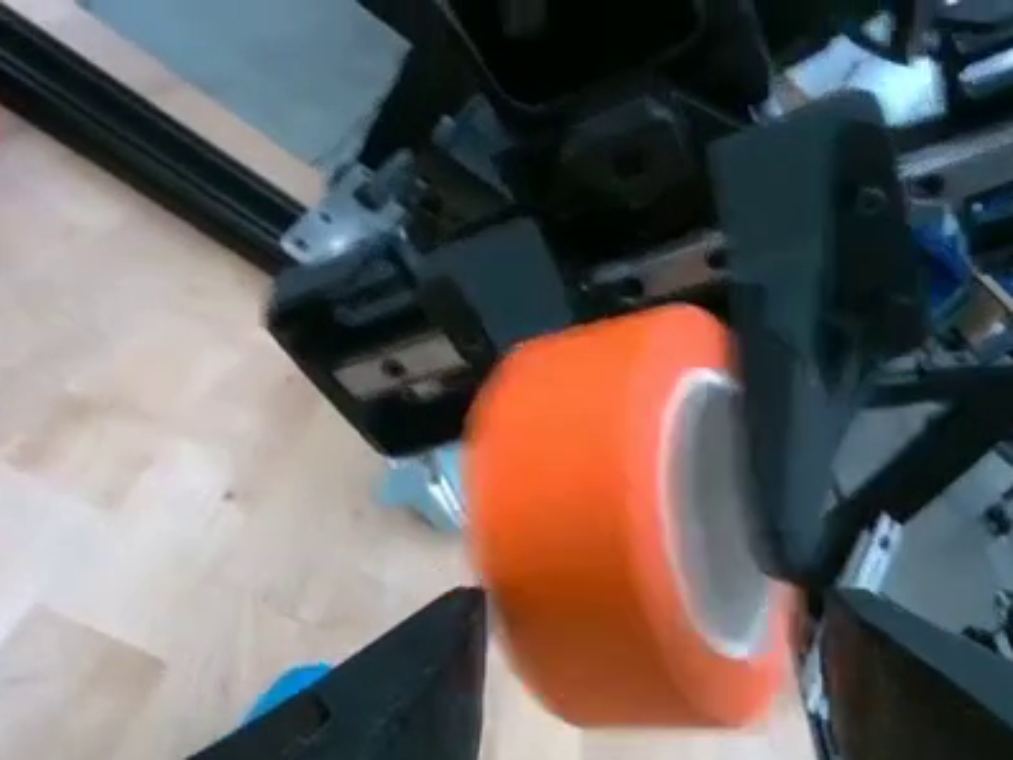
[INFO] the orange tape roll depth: 10.0 cm
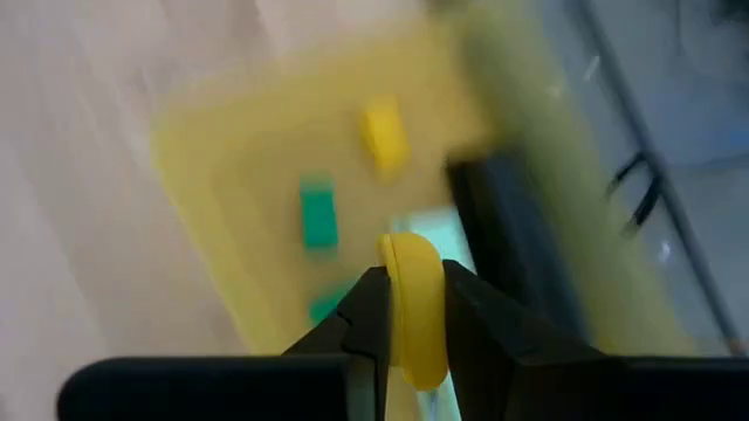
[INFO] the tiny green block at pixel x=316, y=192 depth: 22.1 cm
